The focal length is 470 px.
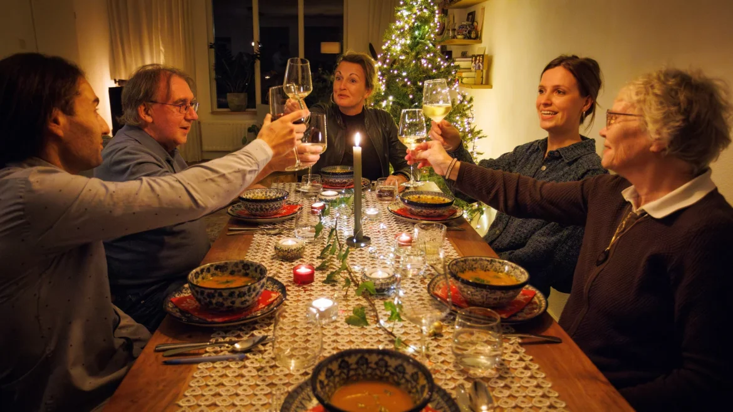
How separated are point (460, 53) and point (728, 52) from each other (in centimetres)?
411

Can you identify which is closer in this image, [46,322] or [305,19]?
[46,322]

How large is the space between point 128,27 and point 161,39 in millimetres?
448

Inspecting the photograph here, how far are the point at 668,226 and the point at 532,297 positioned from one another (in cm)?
37

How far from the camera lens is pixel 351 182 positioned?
2.57 meters

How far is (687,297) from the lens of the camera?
1.07 metres

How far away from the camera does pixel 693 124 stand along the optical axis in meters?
1.17

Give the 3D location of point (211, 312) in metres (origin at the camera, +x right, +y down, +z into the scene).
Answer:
(-0.37, 0.25, 1.12)

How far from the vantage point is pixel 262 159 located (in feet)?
4.42

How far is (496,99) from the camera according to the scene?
4.44 metres

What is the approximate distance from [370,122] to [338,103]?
0.27 metres

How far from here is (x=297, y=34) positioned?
7758 millimetres

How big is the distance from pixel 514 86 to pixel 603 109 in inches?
56.5

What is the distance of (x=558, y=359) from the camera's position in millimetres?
1001

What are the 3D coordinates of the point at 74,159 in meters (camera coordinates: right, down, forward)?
(-0.74, -0.12, 1.18)

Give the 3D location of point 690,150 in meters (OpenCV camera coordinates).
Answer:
(0.81, -0.14, 1.18)

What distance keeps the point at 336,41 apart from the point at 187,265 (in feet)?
21.9

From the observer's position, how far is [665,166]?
123cm

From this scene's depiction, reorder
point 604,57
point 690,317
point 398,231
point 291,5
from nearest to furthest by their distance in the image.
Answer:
1. point 690,317
2. point 398,231
3. point 604,57
4. point 291,5

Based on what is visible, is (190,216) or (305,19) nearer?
(190,216)

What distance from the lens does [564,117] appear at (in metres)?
2.06

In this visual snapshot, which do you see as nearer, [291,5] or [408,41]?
[408,41]

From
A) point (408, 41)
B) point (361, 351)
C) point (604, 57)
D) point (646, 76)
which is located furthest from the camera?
point (408, 41)
